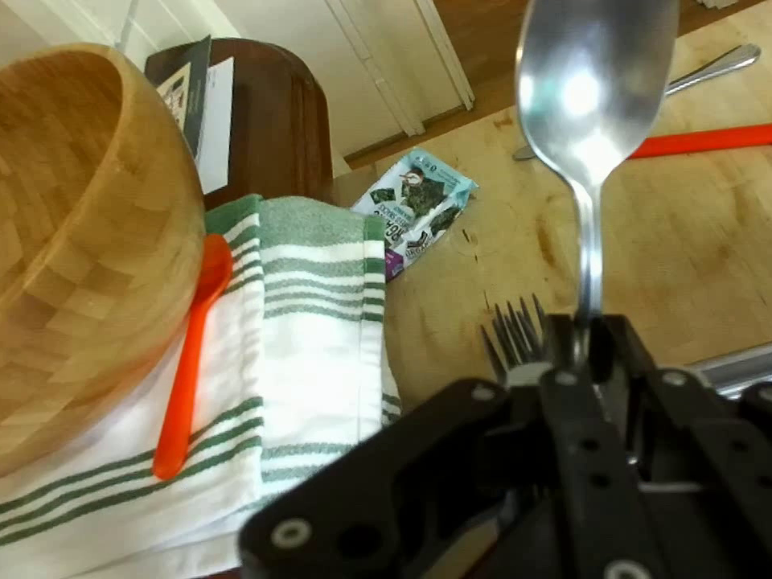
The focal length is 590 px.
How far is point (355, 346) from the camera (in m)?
0.366
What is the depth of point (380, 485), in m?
0.093
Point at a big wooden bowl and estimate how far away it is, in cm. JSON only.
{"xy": [110, 322], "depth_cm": 26.8}
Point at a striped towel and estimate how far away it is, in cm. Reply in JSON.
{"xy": [318, 345], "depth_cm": 35.7}
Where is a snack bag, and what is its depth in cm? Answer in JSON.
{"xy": [419, 205], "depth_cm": 55.7}
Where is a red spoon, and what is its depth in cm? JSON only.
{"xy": [185, 394], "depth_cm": 34.6}
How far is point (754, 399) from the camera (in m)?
0.118
